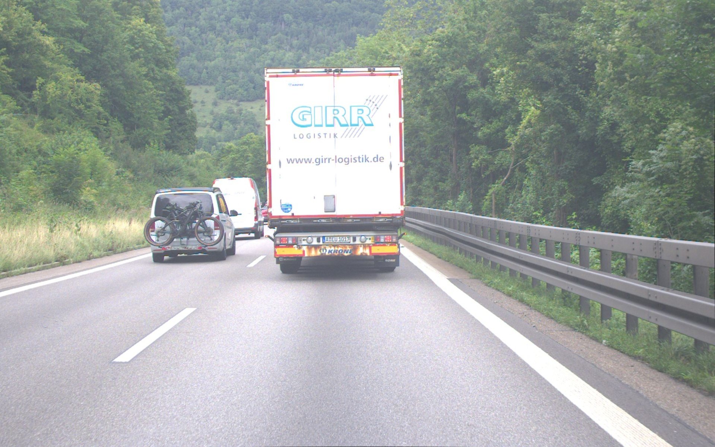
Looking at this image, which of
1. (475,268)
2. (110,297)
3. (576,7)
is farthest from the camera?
(576,7)

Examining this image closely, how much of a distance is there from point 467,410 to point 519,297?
1094cm

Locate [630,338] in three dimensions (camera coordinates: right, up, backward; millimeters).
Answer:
(2835, -1218, -13126)

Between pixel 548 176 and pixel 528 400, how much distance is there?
124ft

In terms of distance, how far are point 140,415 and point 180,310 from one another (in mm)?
8555

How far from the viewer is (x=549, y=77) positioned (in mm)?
44816

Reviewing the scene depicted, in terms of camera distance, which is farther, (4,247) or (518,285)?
(4,247)

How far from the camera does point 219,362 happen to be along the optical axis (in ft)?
39.0

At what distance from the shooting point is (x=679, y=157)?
32.5 metres

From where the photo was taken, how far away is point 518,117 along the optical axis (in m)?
59.0

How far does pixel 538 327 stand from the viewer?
15219 millimetres

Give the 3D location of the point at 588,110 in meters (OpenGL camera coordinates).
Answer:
(8.09, 3.73, -44.19)

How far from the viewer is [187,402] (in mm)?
9561

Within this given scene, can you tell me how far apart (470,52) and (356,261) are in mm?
38714

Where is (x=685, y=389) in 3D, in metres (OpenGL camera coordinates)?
(2.66, -1.36, -10.26)

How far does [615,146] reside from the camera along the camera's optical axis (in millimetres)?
40835

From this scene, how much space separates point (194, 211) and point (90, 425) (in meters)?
22.8

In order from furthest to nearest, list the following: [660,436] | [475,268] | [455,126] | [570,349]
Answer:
[455,126] > [475,268] > [570,349] > [660,436]

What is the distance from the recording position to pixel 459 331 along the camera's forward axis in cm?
1483

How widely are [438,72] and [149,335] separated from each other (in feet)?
174

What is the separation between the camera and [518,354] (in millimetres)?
12692

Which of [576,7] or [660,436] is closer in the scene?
[660,436]

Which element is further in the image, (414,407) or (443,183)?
(443,183)
